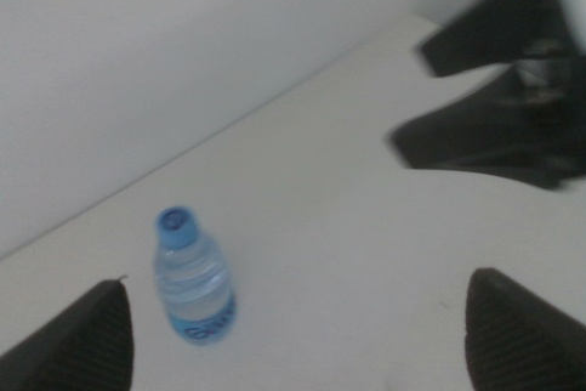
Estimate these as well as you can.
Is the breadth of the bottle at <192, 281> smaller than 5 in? Yes.
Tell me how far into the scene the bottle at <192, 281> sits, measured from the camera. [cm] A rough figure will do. Around 43 cm.
